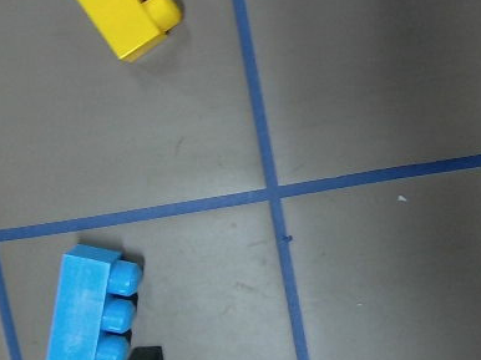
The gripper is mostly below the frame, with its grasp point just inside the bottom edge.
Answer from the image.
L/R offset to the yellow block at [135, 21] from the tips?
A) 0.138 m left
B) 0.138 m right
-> A
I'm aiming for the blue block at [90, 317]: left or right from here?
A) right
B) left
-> B
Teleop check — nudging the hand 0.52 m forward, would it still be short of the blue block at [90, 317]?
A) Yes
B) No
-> B
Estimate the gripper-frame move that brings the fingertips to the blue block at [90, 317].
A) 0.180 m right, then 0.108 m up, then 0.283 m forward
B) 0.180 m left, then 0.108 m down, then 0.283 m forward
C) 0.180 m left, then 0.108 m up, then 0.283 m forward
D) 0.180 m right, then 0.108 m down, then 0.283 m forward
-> B
